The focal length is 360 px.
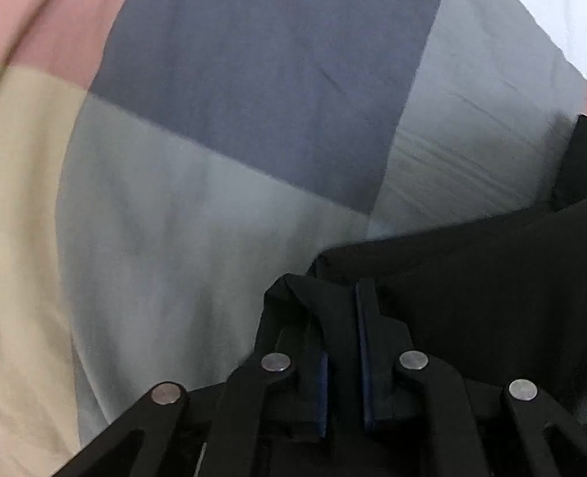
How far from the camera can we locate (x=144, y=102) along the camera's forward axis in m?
0.135

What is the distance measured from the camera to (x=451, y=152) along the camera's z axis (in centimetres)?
17.5

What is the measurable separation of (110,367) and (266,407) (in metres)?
0.127

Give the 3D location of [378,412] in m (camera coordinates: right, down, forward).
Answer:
(0.017, 0.038, 0.070)

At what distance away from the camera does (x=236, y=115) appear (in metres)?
0.145

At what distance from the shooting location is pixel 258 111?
0.147 meters

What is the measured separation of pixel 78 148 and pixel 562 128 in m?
0.299

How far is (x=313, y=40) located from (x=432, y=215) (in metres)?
0.109

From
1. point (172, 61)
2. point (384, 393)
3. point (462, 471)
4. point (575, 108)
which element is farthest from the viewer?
point (575, 108)

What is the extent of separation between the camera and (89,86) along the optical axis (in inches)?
5.05

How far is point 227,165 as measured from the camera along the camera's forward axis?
14.8 cm

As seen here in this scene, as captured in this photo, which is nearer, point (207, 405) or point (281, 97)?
point (207, 405)

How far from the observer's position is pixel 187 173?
0.476ft

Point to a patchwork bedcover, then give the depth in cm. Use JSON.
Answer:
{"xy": [256, 24], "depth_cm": 13.6}

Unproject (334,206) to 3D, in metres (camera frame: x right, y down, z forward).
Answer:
(0.019, -0.015, 0.164)

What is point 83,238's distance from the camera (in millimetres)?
141

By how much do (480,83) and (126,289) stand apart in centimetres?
21.9

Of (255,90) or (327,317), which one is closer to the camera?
(327,317)
